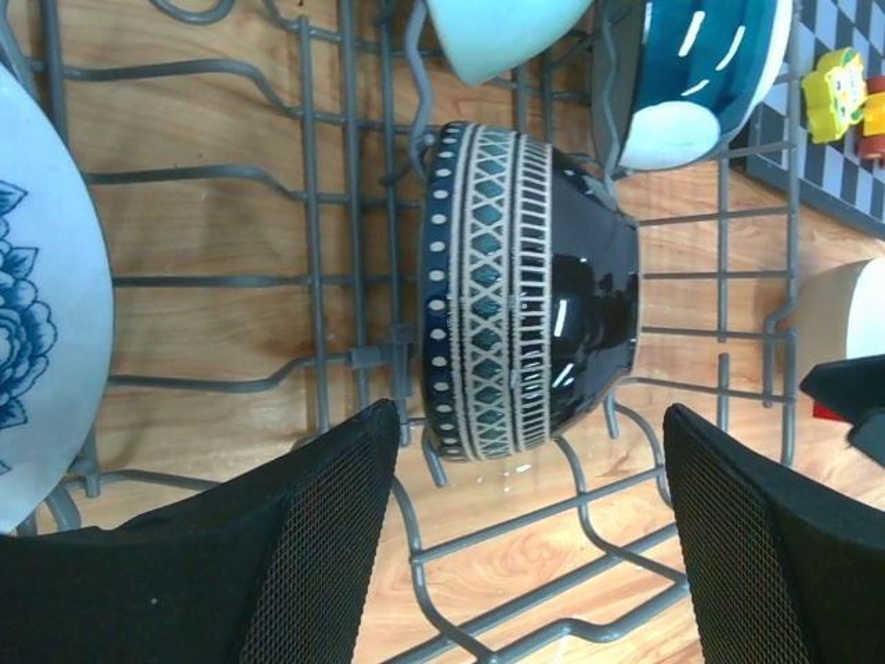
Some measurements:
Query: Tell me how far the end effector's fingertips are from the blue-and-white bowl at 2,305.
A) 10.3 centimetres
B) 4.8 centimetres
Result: A
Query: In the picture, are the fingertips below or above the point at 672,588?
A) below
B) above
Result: B
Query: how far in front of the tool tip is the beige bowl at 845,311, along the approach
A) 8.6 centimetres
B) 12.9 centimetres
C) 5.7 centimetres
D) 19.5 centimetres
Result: D
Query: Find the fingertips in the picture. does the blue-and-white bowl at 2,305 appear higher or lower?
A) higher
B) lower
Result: A
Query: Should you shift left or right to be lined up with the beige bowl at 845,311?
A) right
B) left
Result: A
